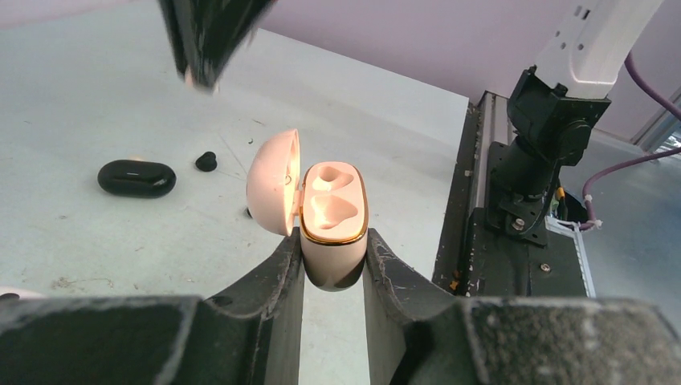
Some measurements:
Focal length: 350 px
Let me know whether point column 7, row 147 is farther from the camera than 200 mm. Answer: yep
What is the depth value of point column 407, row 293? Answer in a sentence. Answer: Relative to the camera, point column 407, row 293 sits at a depth of 80 mm.
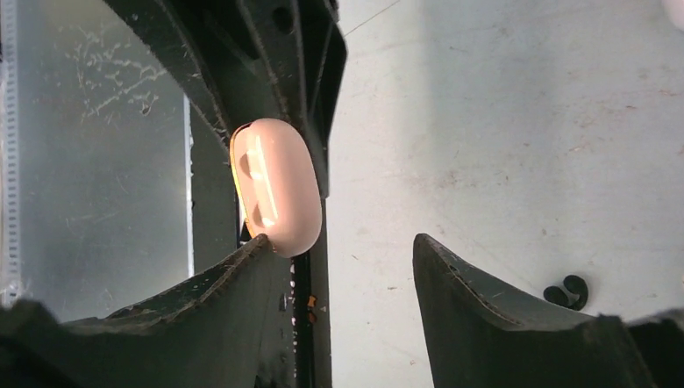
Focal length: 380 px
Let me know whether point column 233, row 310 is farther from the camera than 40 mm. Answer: yep
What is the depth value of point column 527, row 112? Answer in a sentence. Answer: Relative to the camera, point column 527, row 112 sits at a depth of 260 mm.
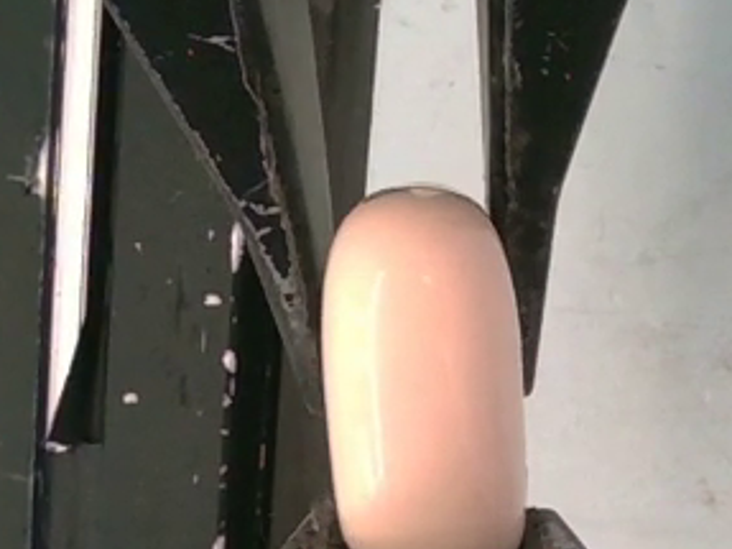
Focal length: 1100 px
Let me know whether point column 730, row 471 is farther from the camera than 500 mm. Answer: nope
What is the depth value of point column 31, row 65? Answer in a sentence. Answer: Relative to the camera, point column 31, row 65 sits at a depth of 330 mm.
